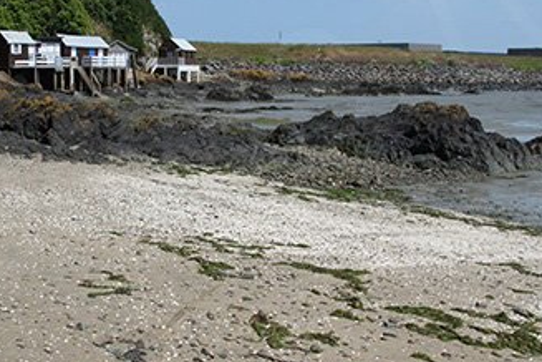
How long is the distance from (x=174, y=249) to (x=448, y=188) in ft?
41.8

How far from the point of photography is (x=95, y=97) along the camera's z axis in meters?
52.4

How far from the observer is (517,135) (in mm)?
40454

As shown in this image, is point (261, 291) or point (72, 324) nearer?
point (72, 324)

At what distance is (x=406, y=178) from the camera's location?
24.5 m

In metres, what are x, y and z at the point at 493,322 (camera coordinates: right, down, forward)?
(2.58, 1.65, 10.47)

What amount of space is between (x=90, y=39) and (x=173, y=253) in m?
52.3

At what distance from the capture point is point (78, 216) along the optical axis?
13.9 meters

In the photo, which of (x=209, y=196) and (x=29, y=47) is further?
(x=29, y=47)

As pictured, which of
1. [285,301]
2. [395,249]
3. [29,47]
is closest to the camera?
[285,301]

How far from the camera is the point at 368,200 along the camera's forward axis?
65.0 ft

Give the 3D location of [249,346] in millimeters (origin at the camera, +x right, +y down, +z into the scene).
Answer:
(-214, 1602, 8506)

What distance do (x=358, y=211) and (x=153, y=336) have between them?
963cm

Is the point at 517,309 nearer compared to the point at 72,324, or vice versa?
the point at 72,324

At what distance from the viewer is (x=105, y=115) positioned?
25709mm

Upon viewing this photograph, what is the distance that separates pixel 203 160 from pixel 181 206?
778 centimetres

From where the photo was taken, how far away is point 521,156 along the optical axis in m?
27.9

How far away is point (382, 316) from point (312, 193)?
9.76m

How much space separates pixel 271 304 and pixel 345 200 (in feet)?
30.9

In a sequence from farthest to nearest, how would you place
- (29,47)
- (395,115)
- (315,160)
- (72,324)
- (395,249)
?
(29,47) > (395,115) > (315,160) > (395,249) > (72,324)

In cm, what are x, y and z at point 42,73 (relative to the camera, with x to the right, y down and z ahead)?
(-1519, -710, 5644)

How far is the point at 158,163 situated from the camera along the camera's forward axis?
22.2 m

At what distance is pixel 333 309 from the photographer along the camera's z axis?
33.1ft
